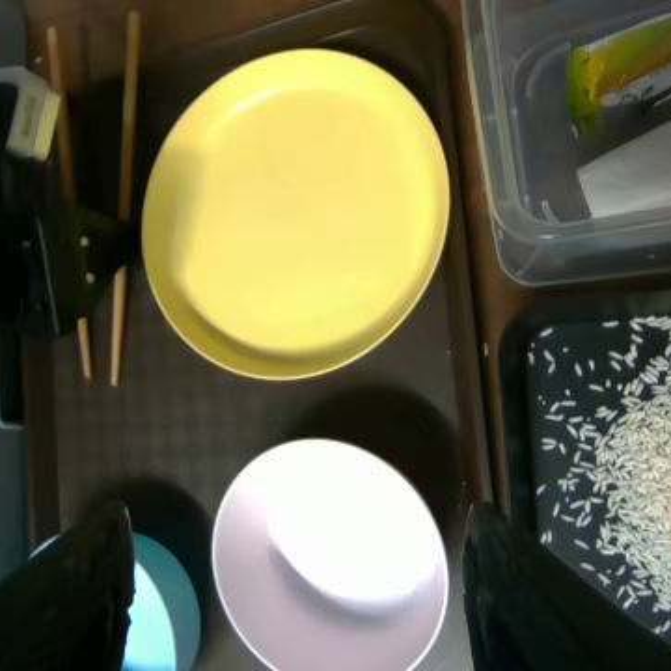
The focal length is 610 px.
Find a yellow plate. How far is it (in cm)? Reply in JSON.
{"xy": [299, 204], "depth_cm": 35.2}
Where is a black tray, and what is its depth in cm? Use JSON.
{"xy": [161, 437], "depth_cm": 38.3}
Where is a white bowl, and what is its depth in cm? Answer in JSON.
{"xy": [330, 575], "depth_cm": 32.8}
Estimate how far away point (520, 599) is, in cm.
7.2
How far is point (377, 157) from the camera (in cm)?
33.3
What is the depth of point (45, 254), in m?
0.29
